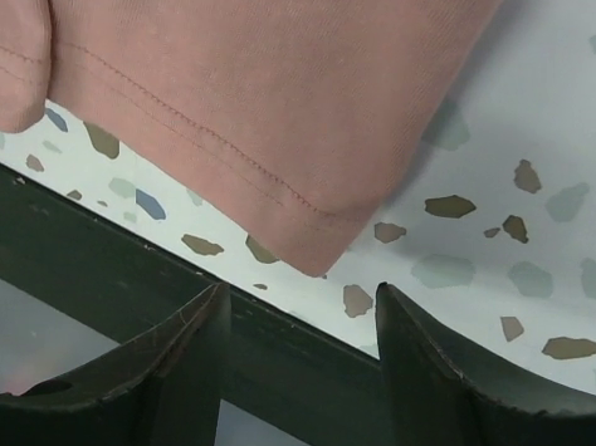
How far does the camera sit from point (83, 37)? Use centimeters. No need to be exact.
14 centimetres.
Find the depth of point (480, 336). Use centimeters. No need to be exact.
17 centimetres.
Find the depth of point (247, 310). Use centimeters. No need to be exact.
22 centimetres.
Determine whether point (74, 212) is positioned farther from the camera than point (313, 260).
Yes.
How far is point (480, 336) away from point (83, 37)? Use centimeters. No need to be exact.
16 centimetres.
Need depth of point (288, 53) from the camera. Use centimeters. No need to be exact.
12 centimetres.
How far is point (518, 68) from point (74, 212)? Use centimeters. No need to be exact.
19 centimetres.
